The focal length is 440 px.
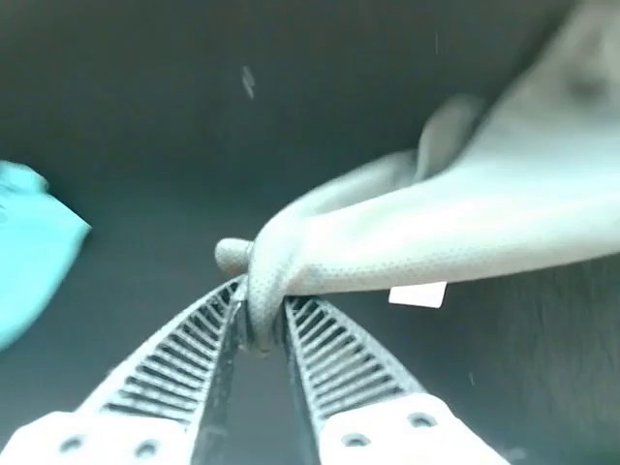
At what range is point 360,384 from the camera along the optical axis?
8.8cm

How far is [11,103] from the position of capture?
35.8 cm

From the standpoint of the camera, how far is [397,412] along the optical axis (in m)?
0.079

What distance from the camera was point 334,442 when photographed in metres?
0.073

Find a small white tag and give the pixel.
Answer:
(417, 293)

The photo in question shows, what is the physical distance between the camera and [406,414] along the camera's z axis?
0.078m

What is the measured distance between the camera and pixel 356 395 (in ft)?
0.279

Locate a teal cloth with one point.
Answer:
[30,242]

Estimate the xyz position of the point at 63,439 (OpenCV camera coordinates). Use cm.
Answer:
(-3.9, 3.3, 7.0)

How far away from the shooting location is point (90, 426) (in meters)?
0.073

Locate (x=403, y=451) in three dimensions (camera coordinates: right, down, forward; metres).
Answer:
(0.015, 0.036, 0.072)

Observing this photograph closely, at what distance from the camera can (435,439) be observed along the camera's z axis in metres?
0.074
